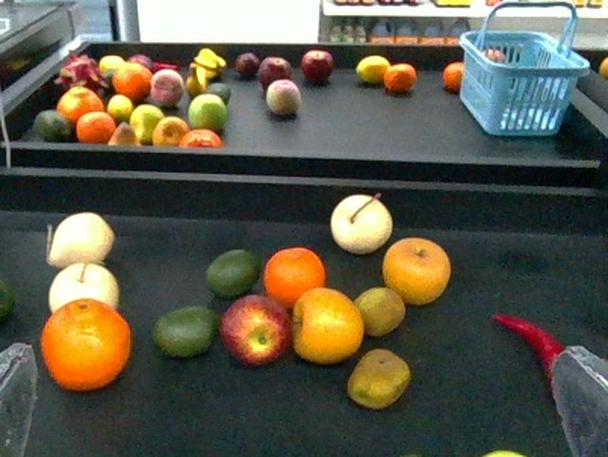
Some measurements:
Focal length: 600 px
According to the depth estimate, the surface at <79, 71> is 4.4 feet from the camera.
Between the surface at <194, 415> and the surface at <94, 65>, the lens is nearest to the surface at <194, 415>.
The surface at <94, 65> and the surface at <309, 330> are 3.4 feet apart.
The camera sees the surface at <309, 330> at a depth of 2.2 feet.
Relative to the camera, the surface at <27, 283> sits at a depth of 2.6 feet.
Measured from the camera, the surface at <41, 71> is 4.6 feet away.
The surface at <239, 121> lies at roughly 4.5 feet from the camera.
